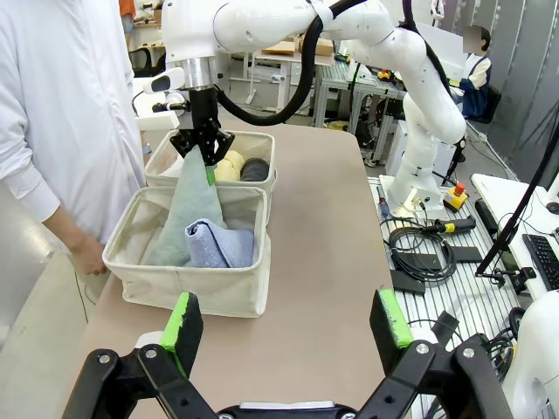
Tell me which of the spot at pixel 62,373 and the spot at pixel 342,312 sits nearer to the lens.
the spot at pixel 342,312
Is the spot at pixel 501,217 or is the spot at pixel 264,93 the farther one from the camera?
the spot at pixel 264,93
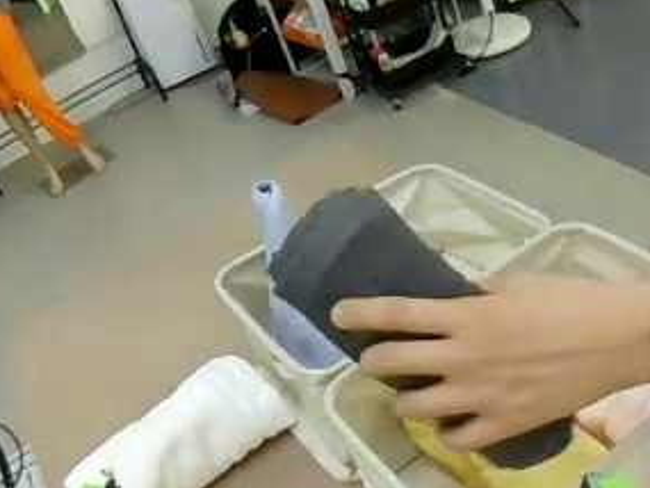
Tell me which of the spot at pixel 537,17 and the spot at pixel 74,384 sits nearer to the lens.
the spot at pixel 74,384
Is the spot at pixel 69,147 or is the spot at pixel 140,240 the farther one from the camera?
the spot at pixel 69,147
